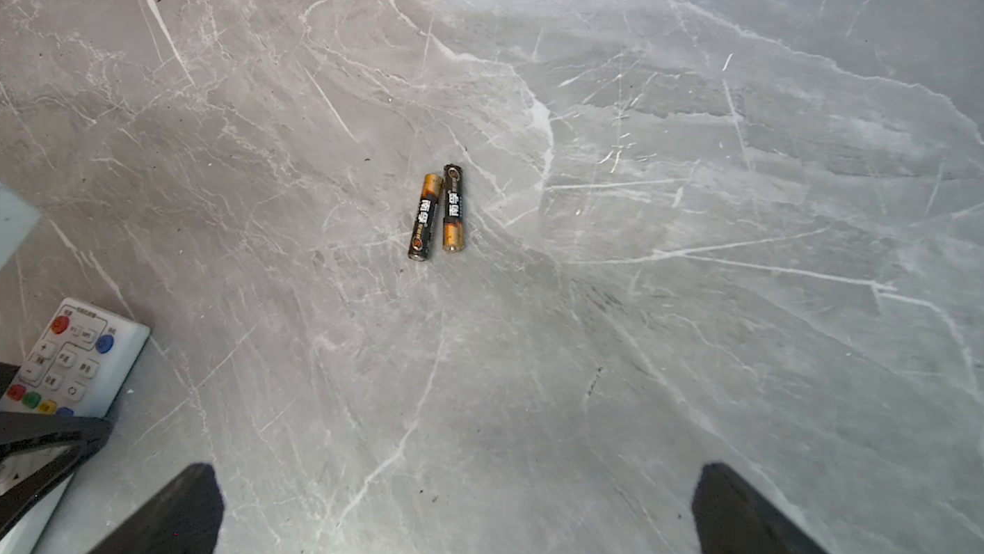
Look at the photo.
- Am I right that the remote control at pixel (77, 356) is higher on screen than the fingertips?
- yes
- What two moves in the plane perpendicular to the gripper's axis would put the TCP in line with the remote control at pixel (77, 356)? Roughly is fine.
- left 0.19m, down 0.08m
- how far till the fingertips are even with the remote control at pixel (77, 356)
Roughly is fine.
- 0.12m
